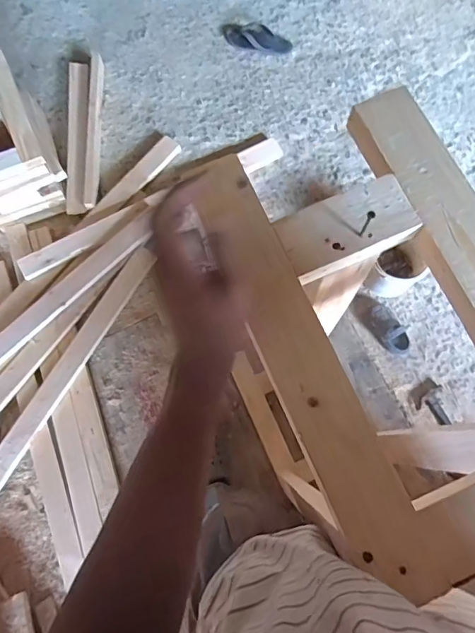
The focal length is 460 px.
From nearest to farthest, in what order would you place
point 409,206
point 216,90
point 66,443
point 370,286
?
point 409,206, point 66,443, point 370,286, point 216,90

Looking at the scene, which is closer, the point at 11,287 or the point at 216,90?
the point at 11,287

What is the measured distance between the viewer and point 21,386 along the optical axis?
1380 mm

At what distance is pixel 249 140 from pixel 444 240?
134.0 cm

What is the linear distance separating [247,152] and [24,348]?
1.000 meters

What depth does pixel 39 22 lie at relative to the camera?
5.892 feet

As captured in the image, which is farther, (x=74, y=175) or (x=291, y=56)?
(x=291, y=56)

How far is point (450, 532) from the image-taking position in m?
0.376

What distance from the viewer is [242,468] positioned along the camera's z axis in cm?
135.4

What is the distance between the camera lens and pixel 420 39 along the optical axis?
1.730 metres

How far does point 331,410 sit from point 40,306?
123.4 centimetres

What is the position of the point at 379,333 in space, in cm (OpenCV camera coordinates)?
(45.4, 5.3, 146.4)

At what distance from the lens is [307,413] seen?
40.4 centimetres

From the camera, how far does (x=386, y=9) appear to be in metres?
1.772

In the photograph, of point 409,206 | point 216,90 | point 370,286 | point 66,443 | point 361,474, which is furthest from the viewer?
point 216,90

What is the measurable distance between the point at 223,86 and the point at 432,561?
1720 millimetres

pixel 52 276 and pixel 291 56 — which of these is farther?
pixel 291 56

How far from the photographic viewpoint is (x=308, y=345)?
41.9cm

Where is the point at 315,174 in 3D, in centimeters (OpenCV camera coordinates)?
(27.5, -50.1, 160.8)

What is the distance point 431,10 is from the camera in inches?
69.39

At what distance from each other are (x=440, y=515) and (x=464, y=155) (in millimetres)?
1585

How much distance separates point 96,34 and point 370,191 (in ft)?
5.797

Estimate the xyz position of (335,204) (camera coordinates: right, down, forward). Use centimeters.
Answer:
(9.7, -11.1, 45.4)
